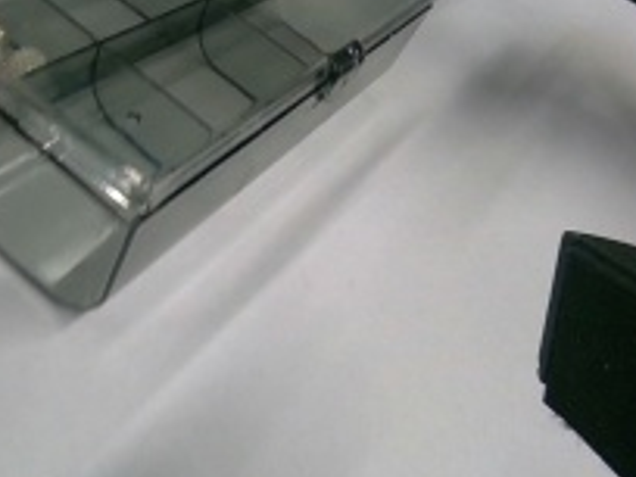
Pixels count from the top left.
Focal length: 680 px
> The box seen at (x=101, y=48) — depth? Report lengths in metres.
0.206
> What's the distance from my viewpoint to the small latch seen at (x=344, y=63)? Report lengths in metres.
0.218
> The surface at (x=500, y=322) vs the surface at (x=531, y=7): is the first one nearer the camera? (Y/N)
Y
> The small latch seen at (x=344, y=63) and the box seen at (x=101, y=48): distance? Report lengths in metres.
0.078
> How far into the scene is the surface at (x=472, y=73), counting from the camera? Report lengths in metres.
0.353
